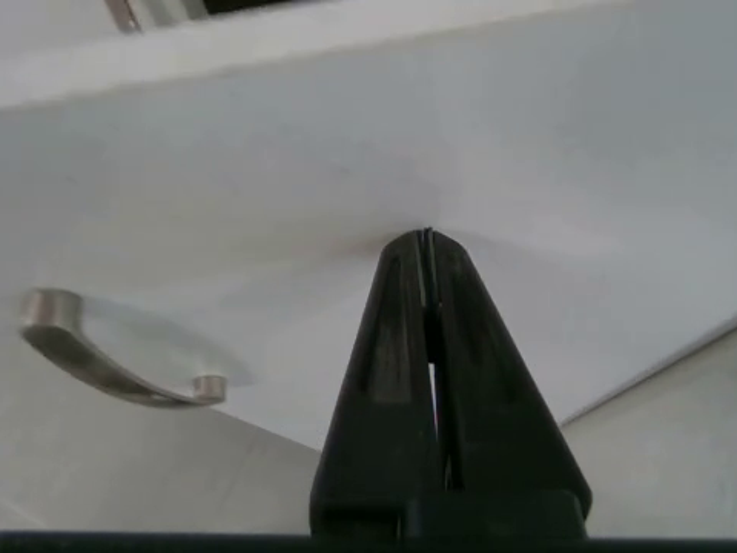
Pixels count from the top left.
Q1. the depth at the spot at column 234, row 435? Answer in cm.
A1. Its depth is about 99.2 centimetres.

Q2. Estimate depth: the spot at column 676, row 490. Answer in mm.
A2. Roughly 837 millimetres.

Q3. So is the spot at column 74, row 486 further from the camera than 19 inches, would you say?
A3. Yep.

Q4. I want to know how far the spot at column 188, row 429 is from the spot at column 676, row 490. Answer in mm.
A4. That's roughly 910 millimetres.

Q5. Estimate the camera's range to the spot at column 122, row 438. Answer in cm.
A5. Estimated at 102.3 centimetres.

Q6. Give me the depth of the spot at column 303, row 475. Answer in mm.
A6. That's 935 millimetres.

